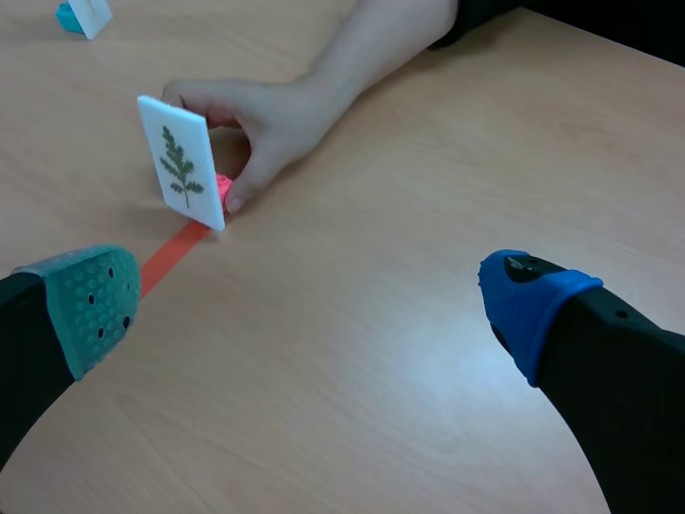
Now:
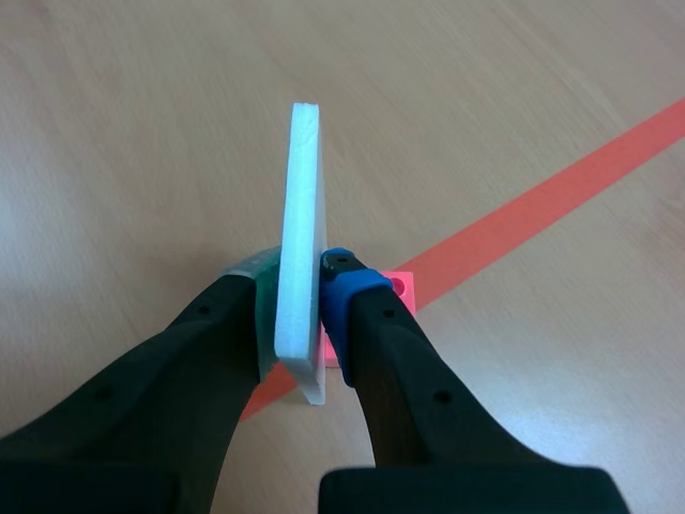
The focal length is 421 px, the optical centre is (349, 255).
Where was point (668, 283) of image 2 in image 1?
[369, 145]
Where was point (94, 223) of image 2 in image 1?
[67, 220]
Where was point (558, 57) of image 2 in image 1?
[289, 56]
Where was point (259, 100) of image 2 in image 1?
[127, 137]
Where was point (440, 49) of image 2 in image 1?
[219, 76]
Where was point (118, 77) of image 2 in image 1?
[46, 153]
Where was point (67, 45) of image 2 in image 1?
[10, 147]
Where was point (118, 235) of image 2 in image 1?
[81, 220]
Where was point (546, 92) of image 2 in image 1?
[285, 77]
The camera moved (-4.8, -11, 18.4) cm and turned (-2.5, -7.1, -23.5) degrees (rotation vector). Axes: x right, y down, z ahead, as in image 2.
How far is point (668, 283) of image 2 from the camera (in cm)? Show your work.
Match in image 1: (369, 145)
Lens distortion: small
Corrected for the turn = (369, 145) rotated by (2.5, 7.1, 23.5) degrees = (469, 152)
Disparity in x = 469 - 668 = -199 px
Pixels from centre = 469 - 349 = 120 px
Depth = (focal length * move right - pixels from centre * move ahead) / disparity = (421 * (-4.8) - 120 * 18.4) / (-199) = (-2020.8 - 2208) / (-199) = -4228.8 / (-199) = 21.3 cm
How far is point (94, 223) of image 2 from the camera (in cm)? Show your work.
Match in image 1: (67, 220)
Lens distortion: small
Corrected for the turn = (67, 220) rotated by (2.5, 7.1, 23.5) degrees = (171, 111)
Disparity in y = 111 - 223 = -112 px
Pixels from centre = 111 - 255 = -144 px
Depth = (focal length * move down - pixels from centre * move ahead) / disparity = (421 * (-11) - (-144) * 18.4) / (-112) = (-4631 - (-2649.6)) / (-112) = -1981.4 / (-112) = 17.7 cm
